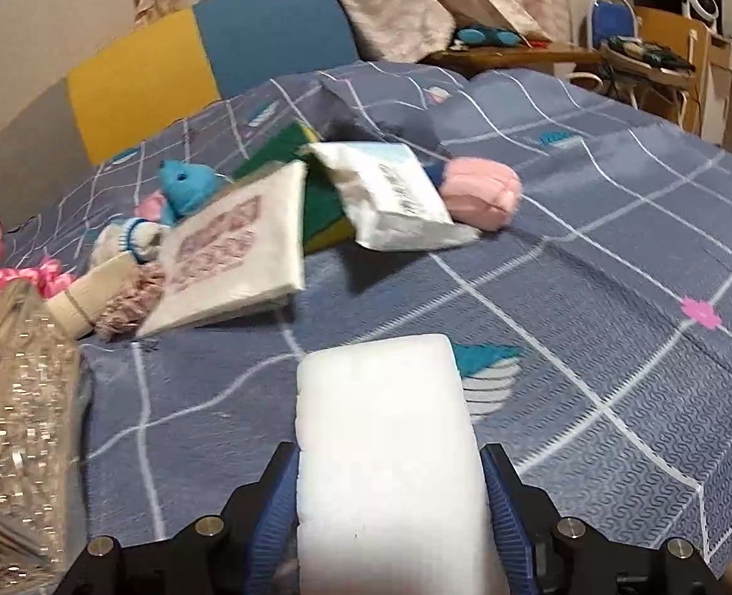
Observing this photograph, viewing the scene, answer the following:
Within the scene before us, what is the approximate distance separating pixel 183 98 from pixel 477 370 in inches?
38.42

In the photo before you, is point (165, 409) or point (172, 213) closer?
point (165, 409)

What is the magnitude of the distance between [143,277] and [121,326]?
4.0 cm

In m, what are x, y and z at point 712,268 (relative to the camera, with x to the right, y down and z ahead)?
(0.239, -0.031, 0.191)

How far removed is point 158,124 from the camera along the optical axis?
0.808 meters

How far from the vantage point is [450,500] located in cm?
9.2

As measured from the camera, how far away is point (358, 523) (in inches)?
3.61

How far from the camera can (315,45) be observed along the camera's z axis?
0.850 meters

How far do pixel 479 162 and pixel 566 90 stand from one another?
0.376 metres

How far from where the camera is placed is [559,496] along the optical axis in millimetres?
119

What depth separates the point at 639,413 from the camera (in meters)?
0.135

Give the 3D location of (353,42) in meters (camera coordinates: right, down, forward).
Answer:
(-0.043, -0.689, 0.879)

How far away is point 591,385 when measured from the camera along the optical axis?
0.153 metres

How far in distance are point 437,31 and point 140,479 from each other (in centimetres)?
114.9

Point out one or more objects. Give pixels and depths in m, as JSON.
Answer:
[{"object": "pink plush bun", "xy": [484, 193], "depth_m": 0.240}, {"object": "blue checked tablecloth", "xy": [612, 298], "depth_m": 0.189}, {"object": "white foam sponge", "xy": [392, 474], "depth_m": 0.100}, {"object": "fuzzy scrunchie", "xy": [129, 300], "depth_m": 0.252}, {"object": "blue teddy", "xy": [183, 183], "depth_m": 0.355}]

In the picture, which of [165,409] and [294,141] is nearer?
[165,409]

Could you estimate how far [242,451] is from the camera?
16.4cm

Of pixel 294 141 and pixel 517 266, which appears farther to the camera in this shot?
pixel 294 141
